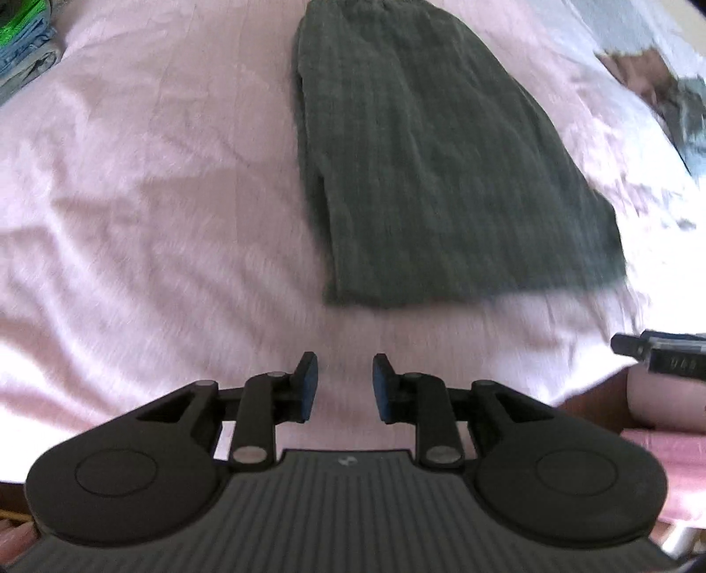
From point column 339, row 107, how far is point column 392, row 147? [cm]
5.6
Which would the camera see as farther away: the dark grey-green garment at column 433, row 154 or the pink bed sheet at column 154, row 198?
dark grey-green garment
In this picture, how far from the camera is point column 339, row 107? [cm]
24.2
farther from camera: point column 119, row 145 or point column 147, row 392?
point column 119, row 145
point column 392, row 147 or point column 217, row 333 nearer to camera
point column 217, row 333
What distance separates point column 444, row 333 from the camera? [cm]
20.1
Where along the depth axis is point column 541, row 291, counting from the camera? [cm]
22.4
